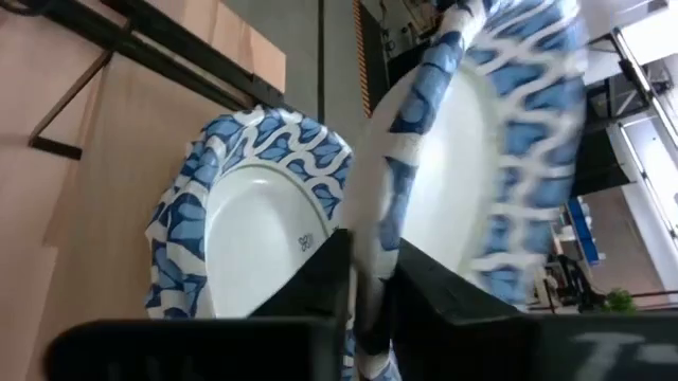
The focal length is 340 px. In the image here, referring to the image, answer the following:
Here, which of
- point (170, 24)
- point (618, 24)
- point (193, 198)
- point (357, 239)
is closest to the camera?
point (357, 239)

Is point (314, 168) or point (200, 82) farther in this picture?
point (200, 82)

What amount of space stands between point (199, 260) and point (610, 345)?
0.125 m

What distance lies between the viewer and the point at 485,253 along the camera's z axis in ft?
0.613

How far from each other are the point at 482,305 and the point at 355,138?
245.5 centimetres

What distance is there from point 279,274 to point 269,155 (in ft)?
0.267

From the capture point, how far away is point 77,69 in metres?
0.315

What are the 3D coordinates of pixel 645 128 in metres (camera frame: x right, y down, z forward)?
(3.401, -0.681, 3.769)

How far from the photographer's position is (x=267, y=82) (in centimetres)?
53.4

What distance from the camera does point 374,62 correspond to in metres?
3.206

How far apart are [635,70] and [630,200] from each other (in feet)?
4.647

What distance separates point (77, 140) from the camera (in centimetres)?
29.8

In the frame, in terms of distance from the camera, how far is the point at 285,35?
7.001 feet

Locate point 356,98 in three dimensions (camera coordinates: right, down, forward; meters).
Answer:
(0.149, -0.709, 2.681)

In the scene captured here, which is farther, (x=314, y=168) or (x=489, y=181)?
(x=314, y=168)

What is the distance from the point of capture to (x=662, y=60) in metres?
3.573

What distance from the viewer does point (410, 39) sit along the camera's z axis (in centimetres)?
437.9

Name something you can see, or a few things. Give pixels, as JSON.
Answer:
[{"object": "bowl", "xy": [478, 138]}]
